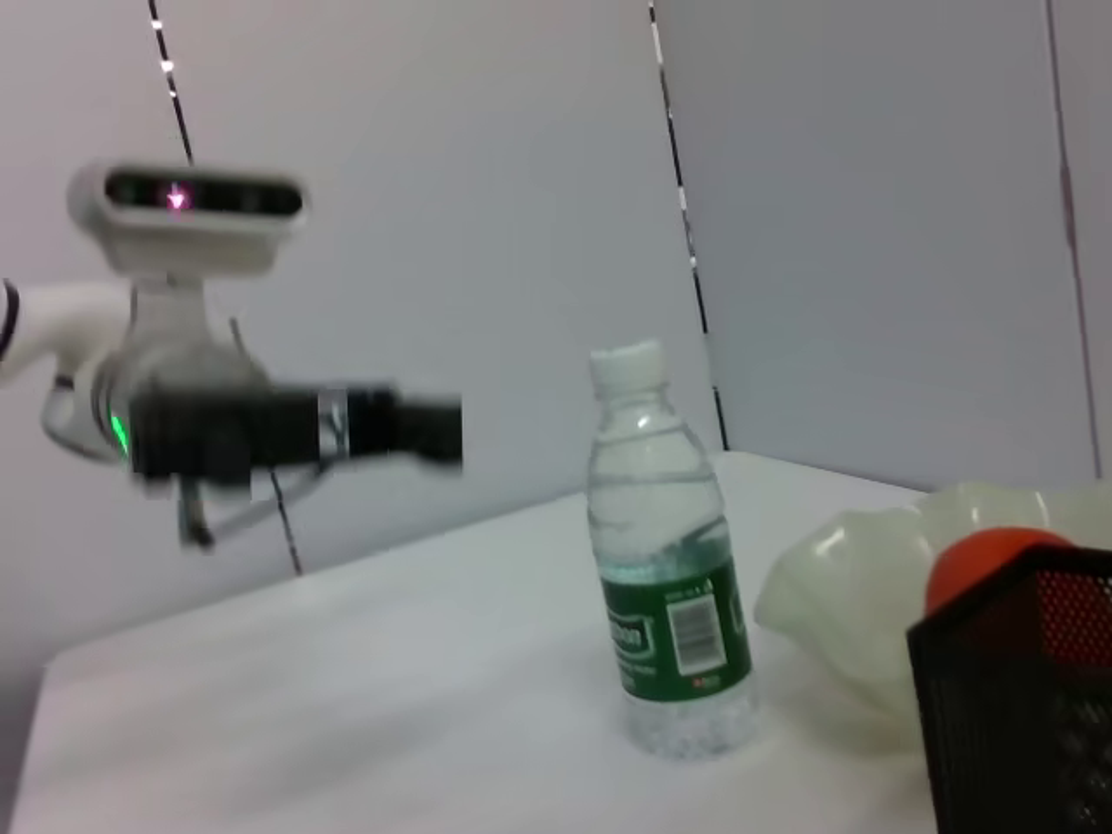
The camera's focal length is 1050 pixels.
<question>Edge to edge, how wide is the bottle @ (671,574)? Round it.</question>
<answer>0.06 m.</answer>
